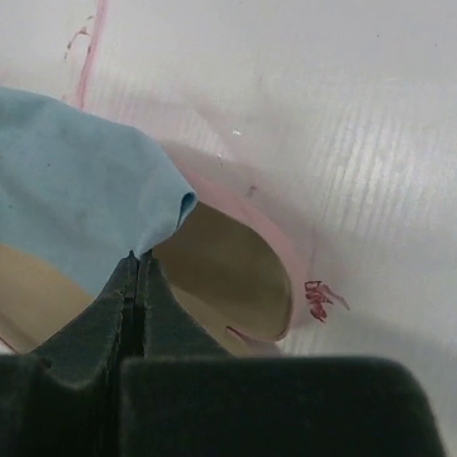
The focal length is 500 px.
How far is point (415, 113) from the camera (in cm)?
17.1
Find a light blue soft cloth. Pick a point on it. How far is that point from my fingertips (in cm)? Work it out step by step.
Where the fingertips would meet: pixel (141, 272), depth ≈ 14.9 cm
Light blue soft cloth: pixel (72, 187), depth ≈ 18.2 cm
Forward = object depth - fingertip depth = 18.2 - 14.9 = 3.3 cm
Right of the fingertips ≈ -2.6 cm
Down from the fingertips ≈ -2.6 cm
Total distance = sqrt(forward^2 + right^2 + down^2) = sqrt(3.3^2 + (-2.6)^2 + (-2.6)^2) = 4.9 cm
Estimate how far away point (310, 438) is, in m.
0.031
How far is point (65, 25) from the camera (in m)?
0.267
